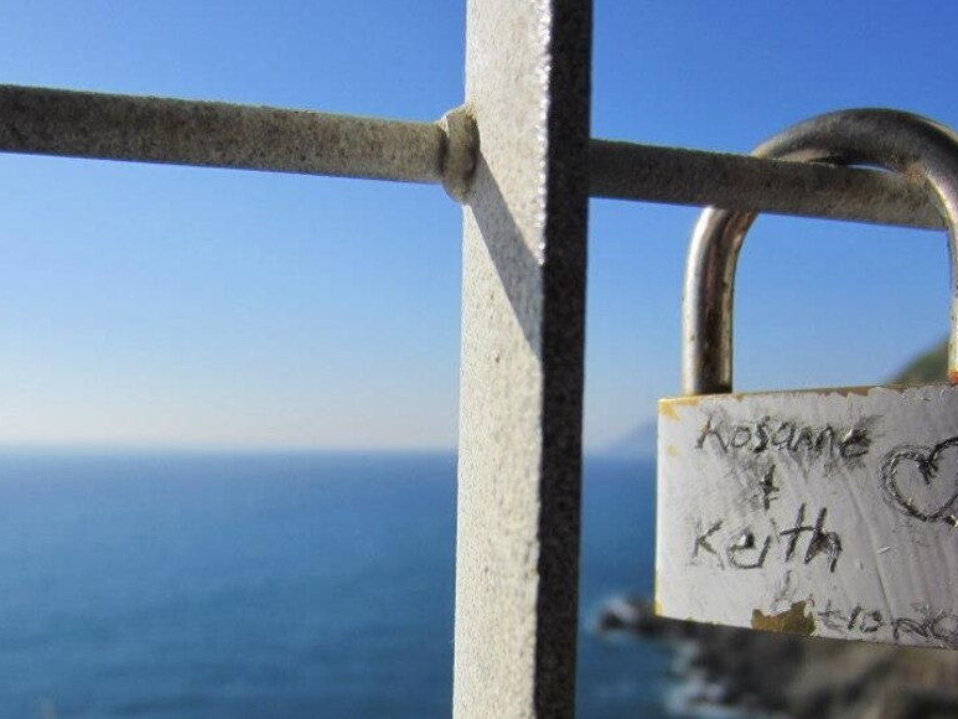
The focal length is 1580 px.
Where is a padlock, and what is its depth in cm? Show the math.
Location: (860, 454)
Edges: (834, 635), (907, 113)
Apparent size = √((907 - 834)² + (635 - 113)²) = 527 px
True size ≈ 7.3 cm
Depth = focal length · true size / apparent size = 1580 · 7.3 / 527 = 21.9 cm
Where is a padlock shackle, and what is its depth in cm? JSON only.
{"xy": [917, 166], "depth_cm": 22.6}
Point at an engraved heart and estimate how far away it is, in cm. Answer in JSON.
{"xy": [928, 472], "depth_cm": 21.1}
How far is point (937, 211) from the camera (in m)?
0.228
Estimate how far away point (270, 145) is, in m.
0.185
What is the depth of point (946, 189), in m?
0.225
